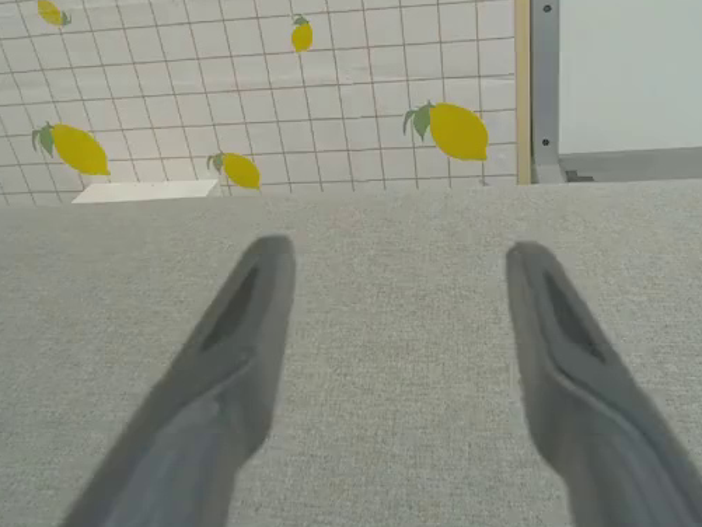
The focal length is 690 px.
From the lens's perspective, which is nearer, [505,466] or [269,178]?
[505,466]

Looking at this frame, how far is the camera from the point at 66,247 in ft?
1.50

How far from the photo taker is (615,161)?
44.66 inches

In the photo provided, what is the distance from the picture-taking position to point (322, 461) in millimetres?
274

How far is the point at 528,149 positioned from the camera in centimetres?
95.6

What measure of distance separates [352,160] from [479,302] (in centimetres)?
68.7

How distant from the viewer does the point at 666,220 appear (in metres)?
0.40

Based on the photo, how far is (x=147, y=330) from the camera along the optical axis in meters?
0.36

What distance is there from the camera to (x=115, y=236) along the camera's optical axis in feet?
1.52

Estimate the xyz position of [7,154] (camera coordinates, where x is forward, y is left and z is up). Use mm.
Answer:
(1112, 551, 175)

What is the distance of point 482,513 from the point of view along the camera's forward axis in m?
0.25

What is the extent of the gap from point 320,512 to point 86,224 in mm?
307

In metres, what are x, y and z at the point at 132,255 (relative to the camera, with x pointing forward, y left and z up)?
(0.435, 0.135, 0.005)

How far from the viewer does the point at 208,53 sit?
95.7 cm

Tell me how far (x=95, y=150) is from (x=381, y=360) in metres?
0.89

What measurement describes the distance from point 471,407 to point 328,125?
749 mm

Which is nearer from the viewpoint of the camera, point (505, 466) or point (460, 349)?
point (505, 466)

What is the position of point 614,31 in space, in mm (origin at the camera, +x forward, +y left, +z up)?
(1016, -407, 356)

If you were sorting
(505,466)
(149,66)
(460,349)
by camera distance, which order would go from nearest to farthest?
(505,466), (460,349), (149,66)

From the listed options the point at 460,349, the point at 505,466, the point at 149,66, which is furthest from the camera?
the point at 149,66

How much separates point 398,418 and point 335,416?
0.03 meters

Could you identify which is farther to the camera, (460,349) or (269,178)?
(269,178)

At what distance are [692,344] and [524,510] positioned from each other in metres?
0.12
